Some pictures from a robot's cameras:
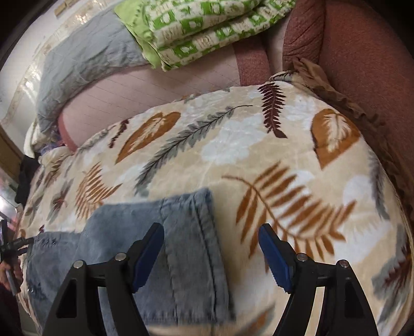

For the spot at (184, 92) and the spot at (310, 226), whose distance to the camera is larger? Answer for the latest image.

spot at (184, 92)

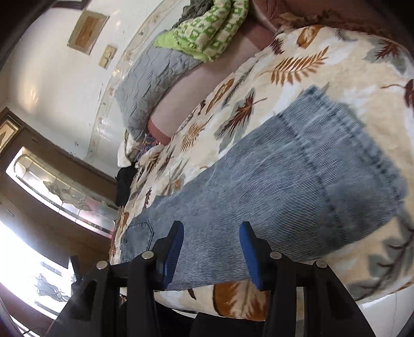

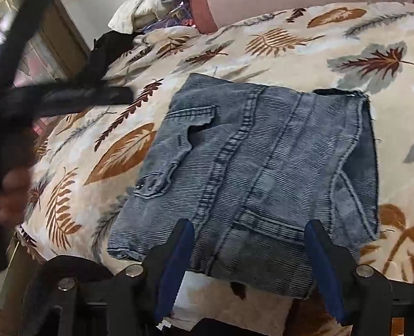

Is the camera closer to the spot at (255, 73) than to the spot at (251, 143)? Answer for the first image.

No.

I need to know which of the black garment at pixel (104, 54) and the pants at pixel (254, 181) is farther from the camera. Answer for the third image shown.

black garment

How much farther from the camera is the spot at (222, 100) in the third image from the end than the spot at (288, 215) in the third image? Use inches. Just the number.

7.1

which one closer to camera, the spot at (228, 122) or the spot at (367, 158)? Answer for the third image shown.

spot at (367, 158)

